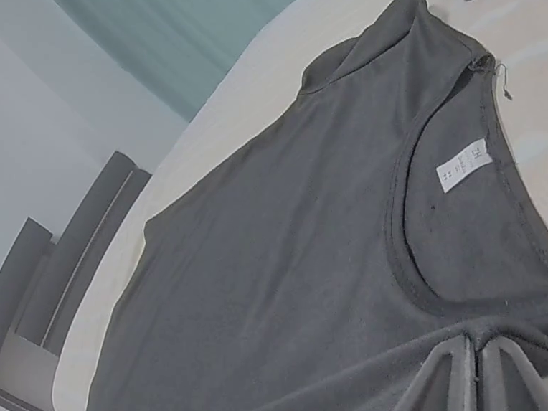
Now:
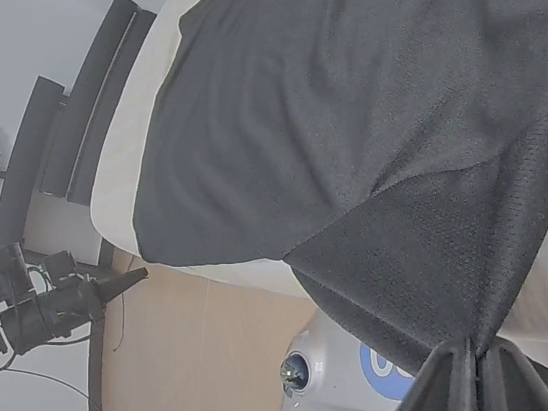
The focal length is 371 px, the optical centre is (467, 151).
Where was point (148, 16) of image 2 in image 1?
[142, 178]
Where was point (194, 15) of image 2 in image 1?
[158, 224]
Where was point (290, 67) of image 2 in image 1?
[214, 373]
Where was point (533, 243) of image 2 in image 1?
out of view
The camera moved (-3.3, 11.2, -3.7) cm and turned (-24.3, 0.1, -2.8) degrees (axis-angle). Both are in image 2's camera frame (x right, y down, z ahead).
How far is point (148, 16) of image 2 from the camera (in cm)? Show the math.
Match in image 1: (142, 178)
Lens distortion: too large to triangulate
Depth by eye ~ 175.5 cm
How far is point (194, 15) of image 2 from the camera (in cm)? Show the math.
Match in image 1: (158, 224)
Lens distortion: too large to triangulate
Depth by eye ~ 50.7 cm
